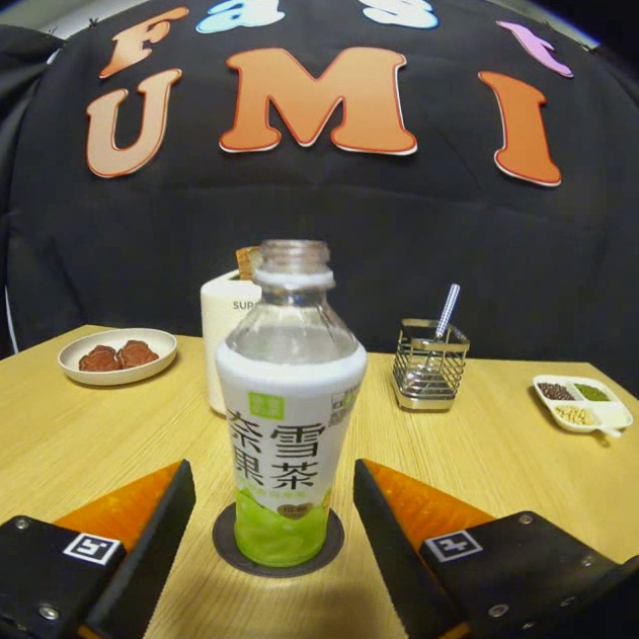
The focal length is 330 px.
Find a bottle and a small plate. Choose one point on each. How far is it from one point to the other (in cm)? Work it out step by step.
Bottle: at (291, 353), depth ≈ 10.5 cm
Small plate: at (160, 341), depth ≈ 51.3 cm
Difference across the image ≈ 19.0 cm
Depth difference = 51.3 - 10.5 = 40.8 cm
Distance = sqrt(difference across the image^2 + depth difference^2) = sqrt(19.0^2 + 40.8^2) = 45.0 cm
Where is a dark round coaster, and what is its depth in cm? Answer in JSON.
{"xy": [223, 529], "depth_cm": 18.4}
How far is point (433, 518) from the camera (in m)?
0.085
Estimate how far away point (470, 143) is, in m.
0.383
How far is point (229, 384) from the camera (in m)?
0.110
